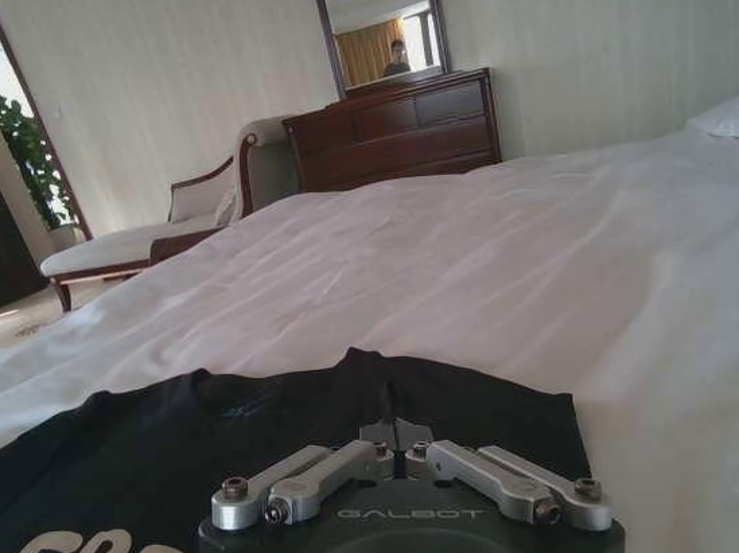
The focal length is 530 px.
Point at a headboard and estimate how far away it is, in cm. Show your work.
Pixel: (431, 127)
Endpoints: (292, 147), (494, 117)
Span in pixels = √((494 − 292)² + (147 − 117)²) = 204 px
True span ≈ 111.8 cm
Distance from the camera = focal length × true span / span in pixels = 530 × 111.8 / 204 = 290.5 cm
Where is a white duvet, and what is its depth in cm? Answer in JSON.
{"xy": [625, 276], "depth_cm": 51.4}
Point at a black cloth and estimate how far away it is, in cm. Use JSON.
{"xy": [105, 490], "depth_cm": 36.3}
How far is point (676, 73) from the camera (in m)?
2.773
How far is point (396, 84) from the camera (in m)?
3.127
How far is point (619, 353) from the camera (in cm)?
40.3
